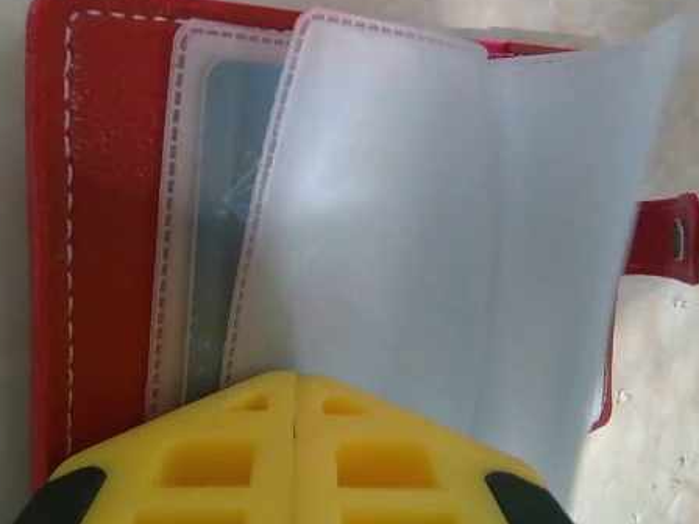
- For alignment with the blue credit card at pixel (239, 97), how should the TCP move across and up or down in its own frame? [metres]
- To center the blue credit card at pixel (239, 97) on the tool axis, the gripper moves 0.01 metres left and 0.05 metres up.
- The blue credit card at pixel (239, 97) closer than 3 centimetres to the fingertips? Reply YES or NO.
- NO
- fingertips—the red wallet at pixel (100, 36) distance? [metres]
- About 0.06 metres from the red wallet at pixel (100, 36).
